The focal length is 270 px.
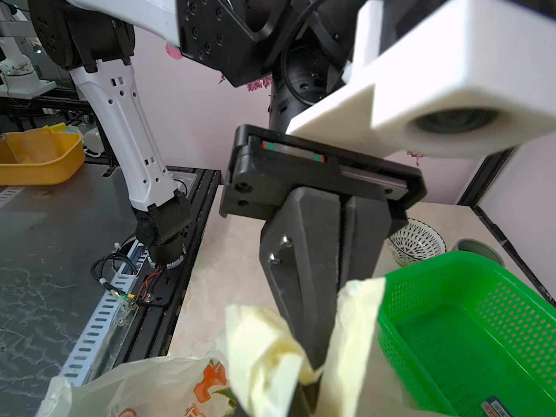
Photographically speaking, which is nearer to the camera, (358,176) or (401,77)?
(401,77)

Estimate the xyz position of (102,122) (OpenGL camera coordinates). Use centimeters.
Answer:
(-23.4, 10.6, -34.3)

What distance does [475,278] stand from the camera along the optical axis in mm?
479

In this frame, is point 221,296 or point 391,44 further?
point 221,296

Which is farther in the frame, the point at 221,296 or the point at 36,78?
the point at 36,78

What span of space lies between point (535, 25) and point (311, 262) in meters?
0.08

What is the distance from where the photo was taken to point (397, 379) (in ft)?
1.34

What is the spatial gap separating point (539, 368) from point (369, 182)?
0.52 m

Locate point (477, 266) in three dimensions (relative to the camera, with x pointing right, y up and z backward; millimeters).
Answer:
(343, -92, -472)

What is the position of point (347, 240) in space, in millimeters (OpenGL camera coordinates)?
(29, -12, -115)

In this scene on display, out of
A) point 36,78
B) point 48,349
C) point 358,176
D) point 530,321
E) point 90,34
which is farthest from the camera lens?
point 36,78

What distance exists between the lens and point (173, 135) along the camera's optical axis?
72.5 cm

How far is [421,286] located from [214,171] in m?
0.57

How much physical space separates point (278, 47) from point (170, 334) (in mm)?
429

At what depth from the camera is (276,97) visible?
6.87 inches

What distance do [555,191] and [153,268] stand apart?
32.95 inches

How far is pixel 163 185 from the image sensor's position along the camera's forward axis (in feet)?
1.33

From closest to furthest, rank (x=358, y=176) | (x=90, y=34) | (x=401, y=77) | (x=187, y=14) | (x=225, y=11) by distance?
1. (x=401, y=77)
2. (x=358, y=176)
3. (x=225, y=11)
4. (x=187, y=14)
5. (x=90, y=34)

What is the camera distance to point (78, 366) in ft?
1.23

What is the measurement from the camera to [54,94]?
105.5 cm

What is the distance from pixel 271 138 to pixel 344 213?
46 mm

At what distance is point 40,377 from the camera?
359 millimetres

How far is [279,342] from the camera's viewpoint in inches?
2.73
